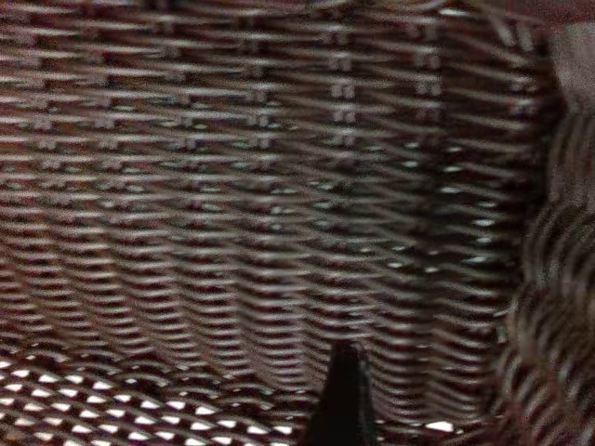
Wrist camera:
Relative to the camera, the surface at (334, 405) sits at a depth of 3.8 inches.
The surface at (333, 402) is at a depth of 3.9 inches.
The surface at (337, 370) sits 4.3 inches from the camera.
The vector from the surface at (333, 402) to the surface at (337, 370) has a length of 0.5 inches.
